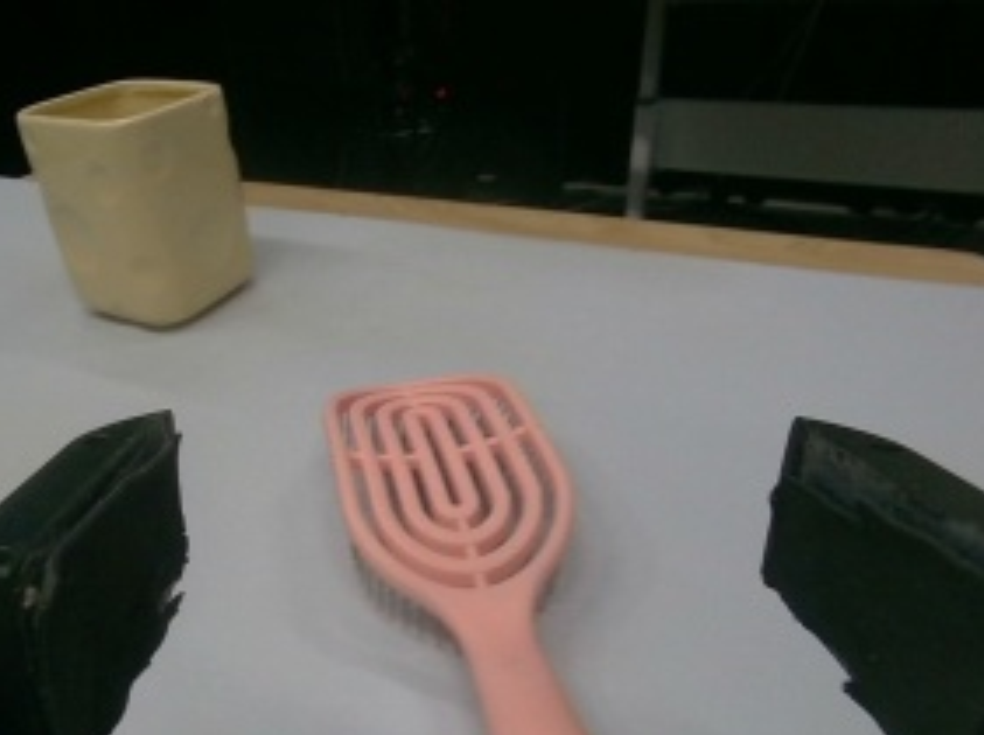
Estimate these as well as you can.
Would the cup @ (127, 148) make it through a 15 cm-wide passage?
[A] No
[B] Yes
[B]
